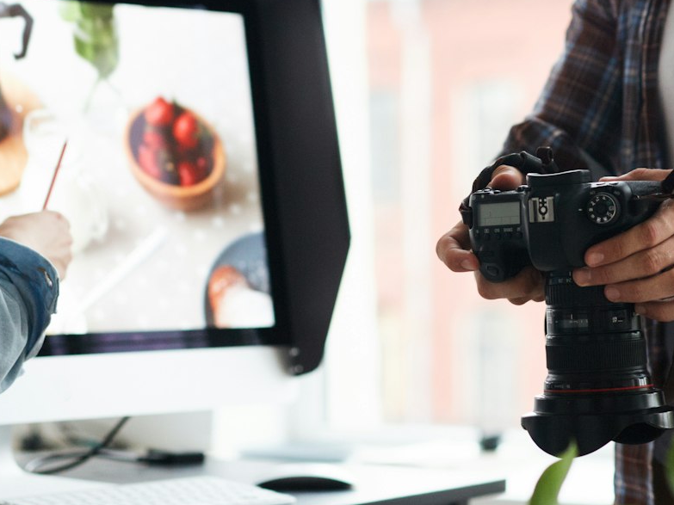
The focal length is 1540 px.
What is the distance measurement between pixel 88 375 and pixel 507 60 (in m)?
1.91

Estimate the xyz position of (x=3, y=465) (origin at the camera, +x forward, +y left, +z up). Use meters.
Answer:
(1.76, 0.37, -0.24)

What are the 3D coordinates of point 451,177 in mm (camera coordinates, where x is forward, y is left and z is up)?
(3551, -265, 173)

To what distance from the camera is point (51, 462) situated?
1.90 m

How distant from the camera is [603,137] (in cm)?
164

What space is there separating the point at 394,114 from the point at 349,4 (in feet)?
0.83

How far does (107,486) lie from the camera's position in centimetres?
159

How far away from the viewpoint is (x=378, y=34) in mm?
2832

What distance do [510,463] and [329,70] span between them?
858 millimetres

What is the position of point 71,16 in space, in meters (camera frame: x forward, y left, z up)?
(1.71, 0.29, 0.26)

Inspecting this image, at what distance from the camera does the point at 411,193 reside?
2.91 meters

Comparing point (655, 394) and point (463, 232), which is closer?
point (655, 394)

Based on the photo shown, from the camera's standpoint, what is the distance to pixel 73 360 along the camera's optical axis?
1653 mm

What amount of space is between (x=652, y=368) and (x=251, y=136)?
603 millimetres

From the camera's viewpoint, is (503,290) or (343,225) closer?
(503,290)

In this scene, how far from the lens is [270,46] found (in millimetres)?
1836

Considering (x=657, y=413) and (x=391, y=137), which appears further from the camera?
(x=391, y=137)

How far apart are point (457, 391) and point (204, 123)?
9.93 ft

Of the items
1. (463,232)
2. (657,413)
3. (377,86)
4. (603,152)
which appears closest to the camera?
(657,413)

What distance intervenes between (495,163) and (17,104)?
575 millimetres

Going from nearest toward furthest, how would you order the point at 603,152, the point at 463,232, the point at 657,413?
1. the point at 657,413
2. the point at 463,232
3. the point at 603,152

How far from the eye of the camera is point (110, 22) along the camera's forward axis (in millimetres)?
1734

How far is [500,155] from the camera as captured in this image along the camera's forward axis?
1.40 m
